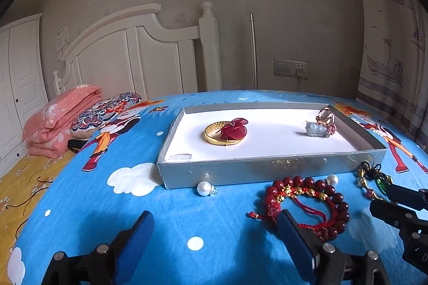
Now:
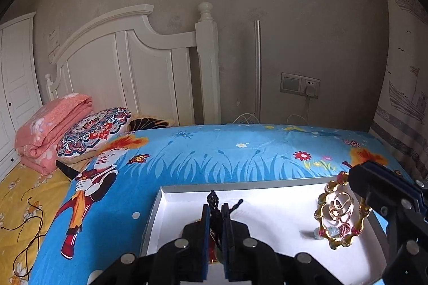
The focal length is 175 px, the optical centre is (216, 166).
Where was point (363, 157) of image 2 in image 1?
[348, 109]
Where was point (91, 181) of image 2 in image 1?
[115, 125]
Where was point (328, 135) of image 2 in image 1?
[315, 96]
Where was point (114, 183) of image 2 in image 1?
[138, 123]
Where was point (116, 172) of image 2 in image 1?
[139, 117]
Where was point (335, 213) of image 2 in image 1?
[321, 122]
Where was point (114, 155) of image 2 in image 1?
[136, 110]
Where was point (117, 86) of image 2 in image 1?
[127, 76]
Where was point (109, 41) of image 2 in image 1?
[120, 37]
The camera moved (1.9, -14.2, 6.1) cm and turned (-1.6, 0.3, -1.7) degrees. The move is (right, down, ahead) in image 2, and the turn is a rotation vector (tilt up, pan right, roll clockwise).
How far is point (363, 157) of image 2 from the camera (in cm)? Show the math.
Match in image 1: (348, 109)
Lens distortion: too large to triangulate
Estimated depth ≈ 31.4 cm
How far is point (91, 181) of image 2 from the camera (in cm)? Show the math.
Match in image 1: (115, 125)
Lens distortion: too large to triangulate
Estimated depth ≈ 28.5 cm
